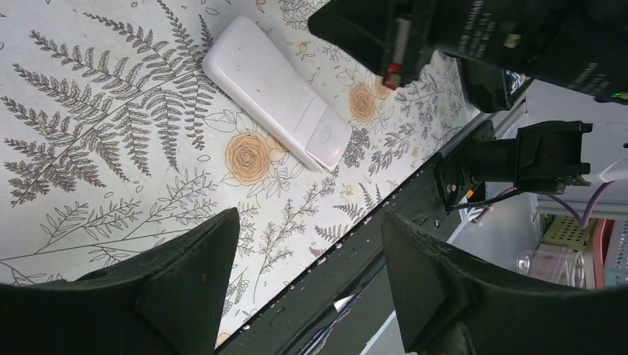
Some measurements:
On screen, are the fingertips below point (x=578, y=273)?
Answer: no
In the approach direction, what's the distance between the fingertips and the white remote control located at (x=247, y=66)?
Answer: 0.126 metres
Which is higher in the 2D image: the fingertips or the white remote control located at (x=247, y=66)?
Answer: the white remote control located at (x=247, y=66)
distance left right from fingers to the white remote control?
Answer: left 0.046 metres
